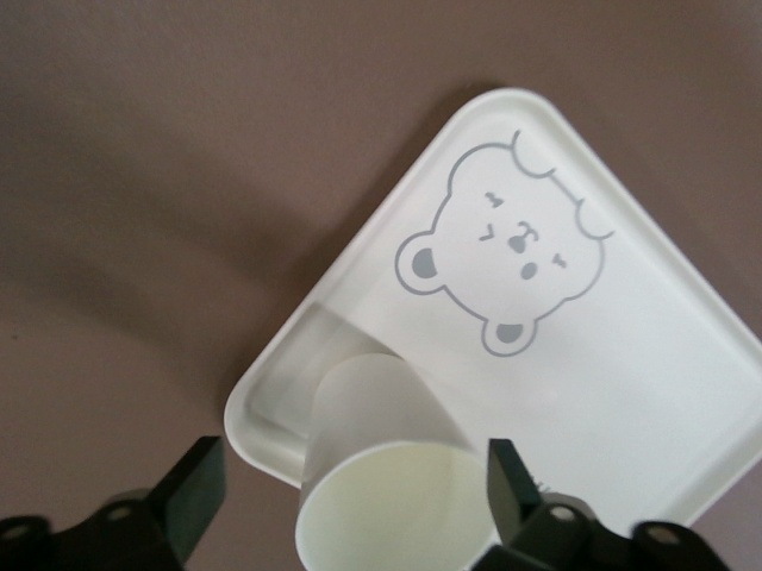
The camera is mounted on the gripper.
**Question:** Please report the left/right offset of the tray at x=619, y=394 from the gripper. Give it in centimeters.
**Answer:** right 15.1 cm

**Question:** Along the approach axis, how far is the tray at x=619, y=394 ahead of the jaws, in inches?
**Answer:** 4.4 in

